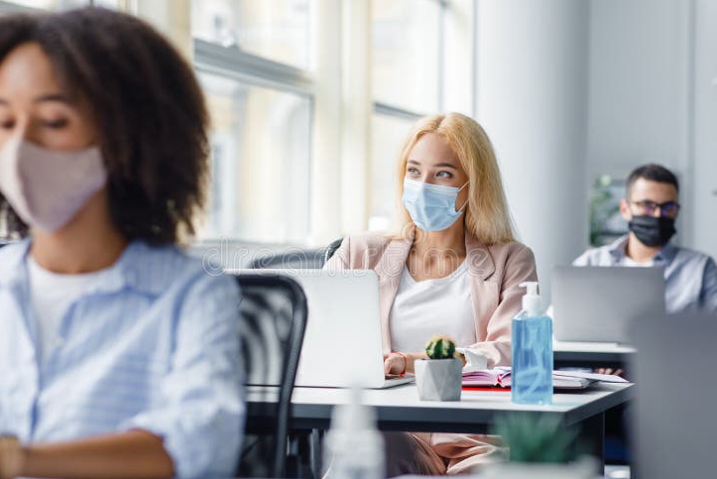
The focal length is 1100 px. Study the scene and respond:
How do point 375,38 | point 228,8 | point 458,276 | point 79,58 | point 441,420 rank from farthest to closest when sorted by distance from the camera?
point 375,38 > point 228,8 > point 458,276 > point 441,420 > point 79,58

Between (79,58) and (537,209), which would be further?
(537,209)

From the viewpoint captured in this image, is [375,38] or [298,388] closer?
[298,388]

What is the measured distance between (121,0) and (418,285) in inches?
85.8

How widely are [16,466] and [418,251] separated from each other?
1.77 meters

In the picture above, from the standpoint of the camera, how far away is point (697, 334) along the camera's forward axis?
3.43 ft

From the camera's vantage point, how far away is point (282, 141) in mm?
6217

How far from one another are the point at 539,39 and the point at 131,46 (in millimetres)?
5359

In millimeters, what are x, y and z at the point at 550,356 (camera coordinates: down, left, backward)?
(221, -363, -2083)

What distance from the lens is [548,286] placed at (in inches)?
251

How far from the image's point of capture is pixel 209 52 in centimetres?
528

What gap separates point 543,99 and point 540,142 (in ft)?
0.83

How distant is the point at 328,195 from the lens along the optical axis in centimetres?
615

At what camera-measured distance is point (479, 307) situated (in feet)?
8.95

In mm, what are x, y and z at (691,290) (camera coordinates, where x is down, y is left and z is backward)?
(202, -1328, -4409)

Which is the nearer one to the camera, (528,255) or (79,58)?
(79,58)

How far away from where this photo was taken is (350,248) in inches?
114

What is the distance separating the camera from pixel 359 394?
1032 millimetres

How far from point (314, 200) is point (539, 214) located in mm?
1356

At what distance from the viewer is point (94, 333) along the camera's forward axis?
54.8 inches

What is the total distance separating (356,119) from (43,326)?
4.94 m

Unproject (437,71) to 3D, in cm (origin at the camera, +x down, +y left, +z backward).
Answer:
(-119, -56, -787)

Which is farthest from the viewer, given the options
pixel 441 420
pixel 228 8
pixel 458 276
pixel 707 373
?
pixel 228 8
